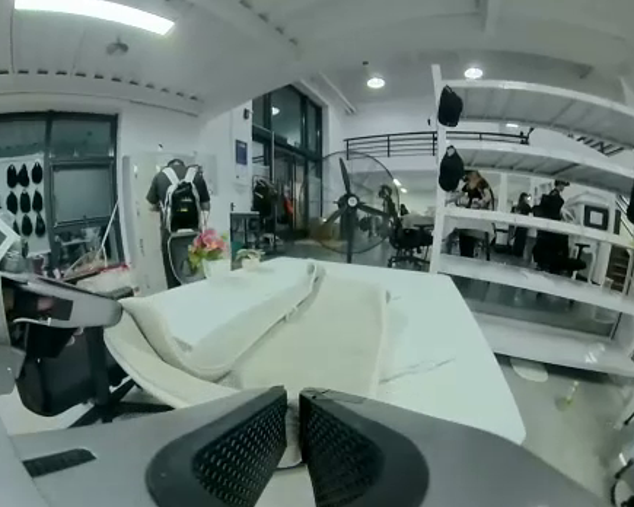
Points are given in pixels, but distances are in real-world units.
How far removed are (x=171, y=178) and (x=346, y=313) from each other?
189.3 centimetres

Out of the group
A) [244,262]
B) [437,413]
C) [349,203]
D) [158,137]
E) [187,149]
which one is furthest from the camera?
[187,149]

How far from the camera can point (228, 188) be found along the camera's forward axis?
3.65 metres

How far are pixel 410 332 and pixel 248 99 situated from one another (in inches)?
131.95

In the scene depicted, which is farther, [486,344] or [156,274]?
[156,274]

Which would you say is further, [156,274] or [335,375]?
[156,274]

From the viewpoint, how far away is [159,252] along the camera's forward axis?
230.9cm

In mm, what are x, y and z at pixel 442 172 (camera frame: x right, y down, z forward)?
(756, -498, 1239)

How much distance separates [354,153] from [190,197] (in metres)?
1.36

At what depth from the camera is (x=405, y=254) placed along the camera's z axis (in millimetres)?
3152

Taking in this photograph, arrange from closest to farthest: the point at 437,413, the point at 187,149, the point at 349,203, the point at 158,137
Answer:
the point at 437,413 → the point at 349,203 → the point at 158,137 → the point at 187,149

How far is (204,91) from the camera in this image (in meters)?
2.63

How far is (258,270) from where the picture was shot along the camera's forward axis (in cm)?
74.7

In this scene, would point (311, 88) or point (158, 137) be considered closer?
point (158, 137)

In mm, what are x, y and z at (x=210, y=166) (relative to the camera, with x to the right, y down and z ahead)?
(-1601, -1375, 3094)

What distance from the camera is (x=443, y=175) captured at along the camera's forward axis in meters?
1.24

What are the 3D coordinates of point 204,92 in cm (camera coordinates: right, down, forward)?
(-156.5, -242.2, 267.0)

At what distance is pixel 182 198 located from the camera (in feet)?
5.33

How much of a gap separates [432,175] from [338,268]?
6821mm

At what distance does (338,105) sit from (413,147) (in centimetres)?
275.7

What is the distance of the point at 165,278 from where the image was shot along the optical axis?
2.35 m

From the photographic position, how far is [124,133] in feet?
6.98

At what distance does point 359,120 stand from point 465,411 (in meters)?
8.23
